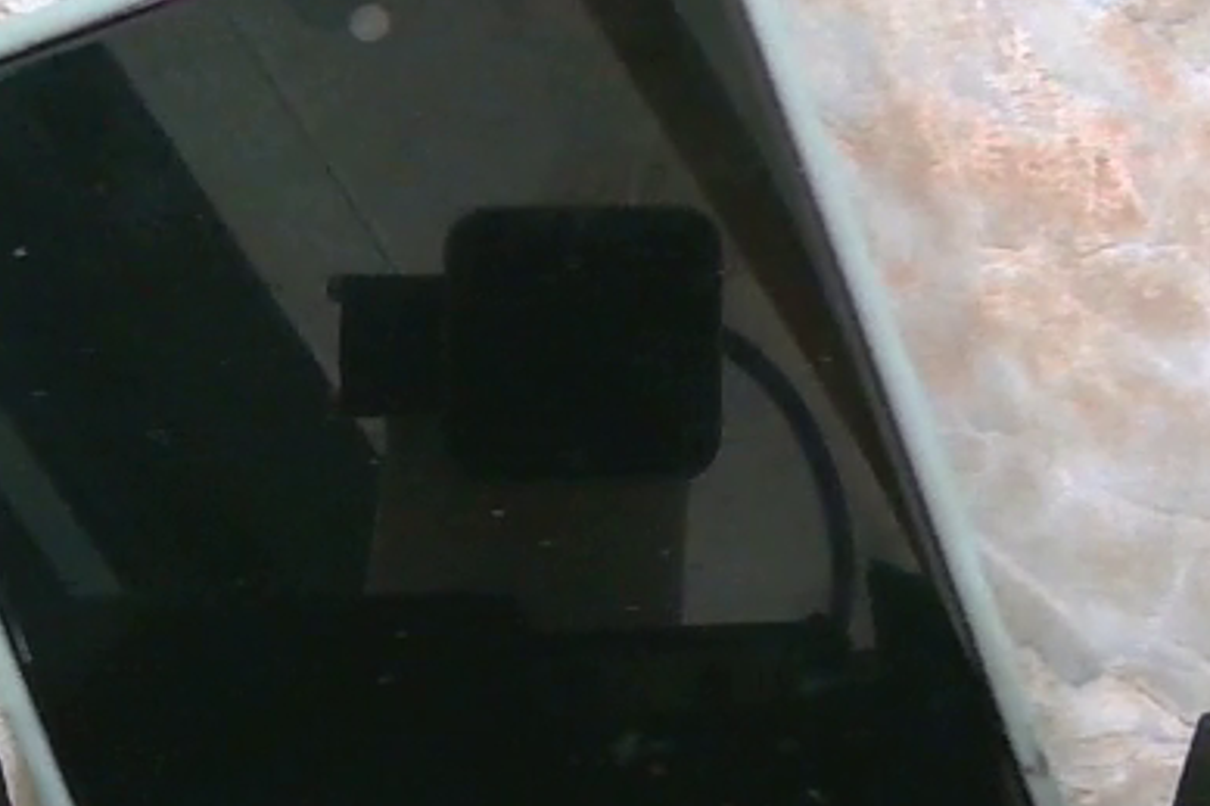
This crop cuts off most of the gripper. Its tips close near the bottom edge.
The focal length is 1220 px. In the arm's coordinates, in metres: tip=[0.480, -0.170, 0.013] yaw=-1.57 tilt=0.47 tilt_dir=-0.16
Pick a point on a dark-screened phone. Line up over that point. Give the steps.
Dark-screened phone: at (514, 642)
Spot straight below the gripper: (584, 765)
Error right in the picture ~ -0.005 m
Error up in the picture ~ 0.010 m
Picture right, in the arm's axes = (cos(yaw), sin(yaw)) = (cos(-1.57), sin(-1.57)) = (0.001, -1.000)
Picture up, in the arm's axes = (-sin(yaw), cos(yaw)) = (1.000, 0.001)
Move = error right * picture right + error up * picture up = -0.005 * (0.001, -1.000) + 0.010 * (1.000, 0.001) = (0.010, 0.005) m
Target = tip + move = (0.480, -0.170) + (0.010, 0.005) = (0.490, -0.165) m
Distance to move = sqrt(0.010**2 + 0.005**2) = 0.011 m
Lined up to begin with (within 0.02 m)? 0.011 < 0.02, so yes
